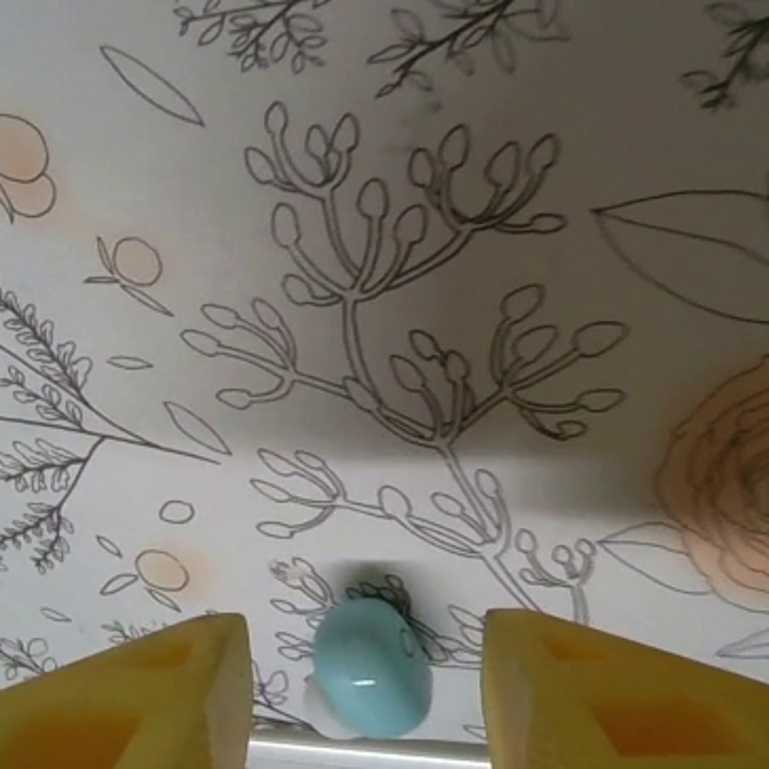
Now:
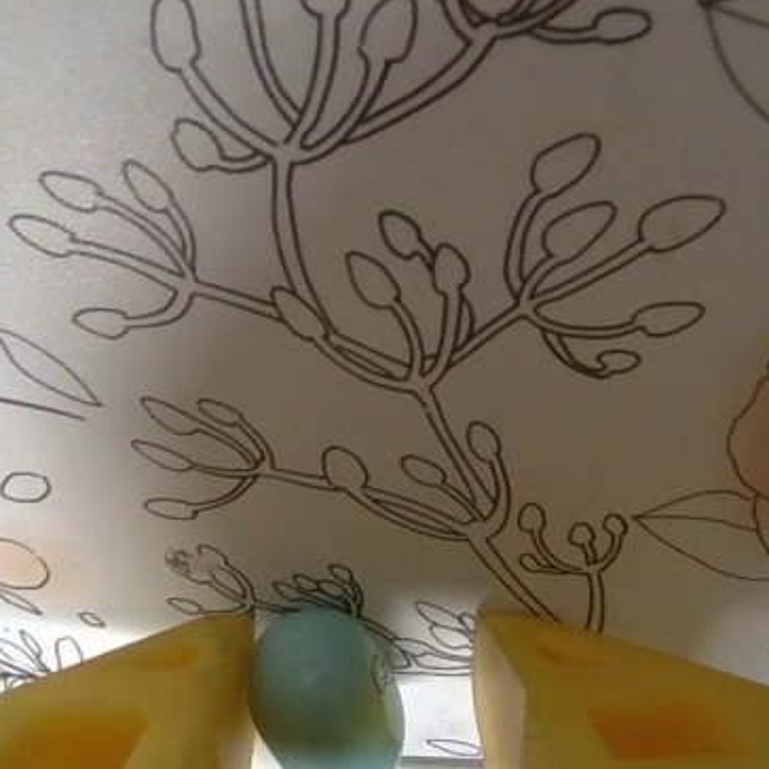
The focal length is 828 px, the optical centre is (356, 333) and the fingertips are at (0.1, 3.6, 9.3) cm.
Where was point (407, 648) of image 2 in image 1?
[444, 645]
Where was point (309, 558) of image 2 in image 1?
[371, 570]
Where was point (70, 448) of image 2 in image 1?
[209, 484]
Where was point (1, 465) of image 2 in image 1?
[161, 496]
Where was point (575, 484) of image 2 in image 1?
[553, 516]
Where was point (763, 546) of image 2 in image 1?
[695, 566]
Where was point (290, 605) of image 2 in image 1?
[357, 606]
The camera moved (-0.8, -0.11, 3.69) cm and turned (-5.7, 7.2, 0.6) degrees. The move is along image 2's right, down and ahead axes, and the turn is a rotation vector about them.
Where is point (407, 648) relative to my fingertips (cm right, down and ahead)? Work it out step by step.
Same point in image 1: (444, 645)
Lens distortion: small
Without the rotation = (444, 645) rotated by (5.7, -7.2, -0.6) degrees = (341, 552)
Shift in y = 552 − 648 = -96 px
Pixels from centre = 552 − 333 = 219 px
Depth = (focal length × move down − pixels from centre × move ahead) / shift = (828 × (-0.11) − 219 × 3.69) / (-96) = (-91.08 − 808.11) / (-96) = -899.19 / (-96) = 9.4 cm
Right of the camera = (x − centre x) × depth / focal length = (407 − 356) × 9.4 / 828 = 0.6 cm
Down from the camera = (y − centre y) × depth / focal length = (648 − 333) × 9.4 / 828 = 3.6 cm
Offset = (right, down, depth) − fingertips = (0.6, 3.6, 9.4) − (0.1, 3.6, 9.3) = (0.5, 0.0, 0.1) cm
If I closed now, would that point be between the fingertips? yes
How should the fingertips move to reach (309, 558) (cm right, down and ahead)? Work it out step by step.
Same point in image 1: (371, 570)
Lens distortion: small
Without the rotation = (371, 570) rotated by (5.7, -7.2, -0.6) degrees = (269, 484)
Shift in y = 484 − 558 = -74 px
Pixels from centre = 484 − 333 = 151 px
Depth = (focal length × move down − pixels from centre × move ahead) / shift = (828 × (-0.11) − 151 × 3.69) / (-74) = (-91.08 − 557.19) / (-74) = -648.27 / (-74) = 8.8 cm
Right of the camera = (x − centre x) × depth / focal length = (309 − 356) × 8.8 / 828 = -0.5 cm
Down from the camera = (y − centre y) × depth / focal length = (558 − 333) × 8.8 / 828 = 2.4 cm
Offset = (right, down, depth) − fingertips = (-0.5, 2.4, 8.8) − (0.1, 3.6, 9.3) = (-0.6, -1.2, -0.5) cm
If I closed now, would that point be between the fingertips? maybe
